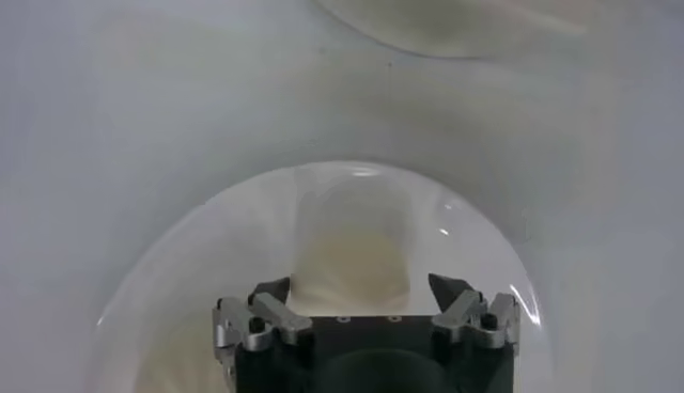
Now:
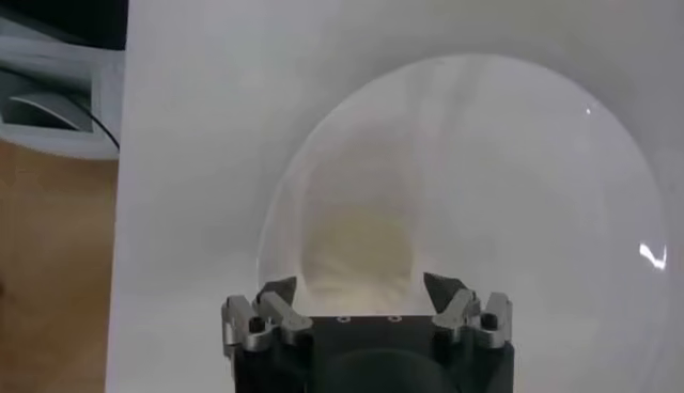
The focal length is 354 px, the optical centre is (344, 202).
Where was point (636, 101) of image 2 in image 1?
[524, 198]
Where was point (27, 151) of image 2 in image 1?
out of view
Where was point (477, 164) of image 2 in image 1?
[354, 269]
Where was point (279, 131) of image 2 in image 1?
[127, 234]
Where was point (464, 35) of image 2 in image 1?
[343, 130]
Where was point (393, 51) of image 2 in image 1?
[263, 146]
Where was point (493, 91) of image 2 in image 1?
[365, 195]
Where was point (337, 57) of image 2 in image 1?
[198, 152]
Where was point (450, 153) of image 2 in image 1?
[323, 257]
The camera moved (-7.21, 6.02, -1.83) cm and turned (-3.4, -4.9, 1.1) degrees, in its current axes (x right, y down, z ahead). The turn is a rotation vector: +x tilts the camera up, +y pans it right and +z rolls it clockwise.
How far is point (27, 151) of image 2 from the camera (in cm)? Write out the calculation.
Same point in image 1: out of view, so can't triangulate
Depth by eye ≈ 80.5 cm
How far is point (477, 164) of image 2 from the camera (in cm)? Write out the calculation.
Same point in image 1: (354, 269)
Lens distortion: small
Corrected for the turn = (354, 269) rotated by (3.4, 4.9, -1.1) degrees = (385, 247)
Parallax in x = 385 - 477 = -92 px
Pixels from centre = 385 - 344 = 41 px
Depth = (focal length * move right - pixels from centre * move ahead) / parallax = (354 * (-7.21) - 41 * (-1.83)) / (-92) = (-2552.34 - (-75.03)) / (-92) = -2477.31 / (-92) = 26.9 cm
